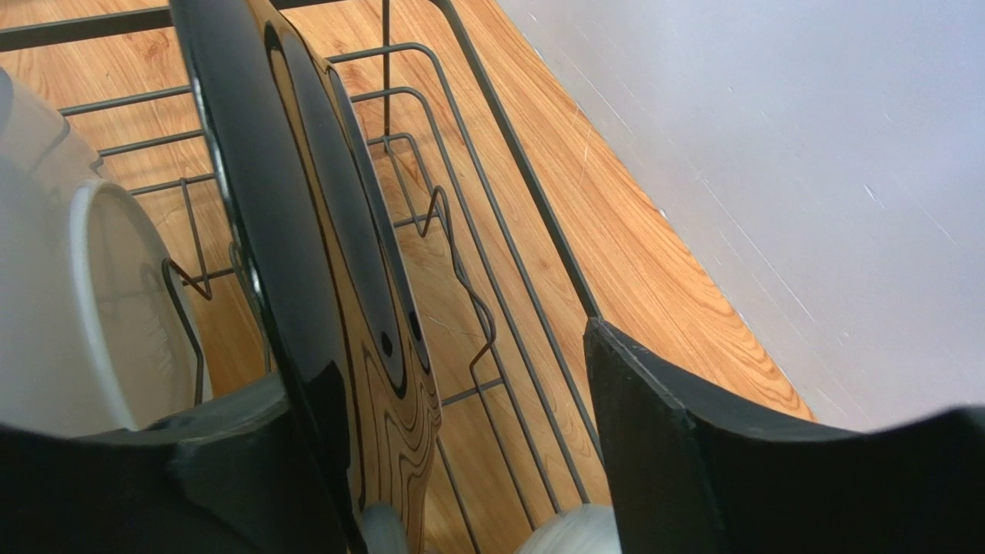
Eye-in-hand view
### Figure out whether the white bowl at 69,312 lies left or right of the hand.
left

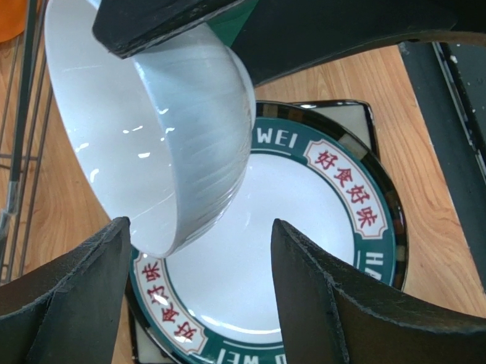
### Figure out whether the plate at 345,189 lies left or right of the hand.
right

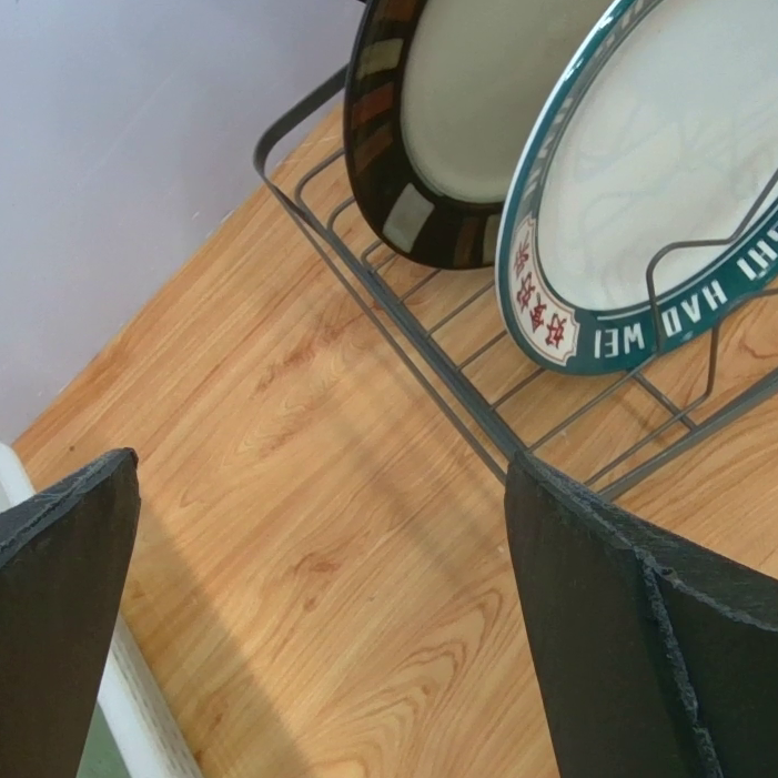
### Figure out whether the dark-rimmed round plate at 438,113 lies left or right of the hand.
right

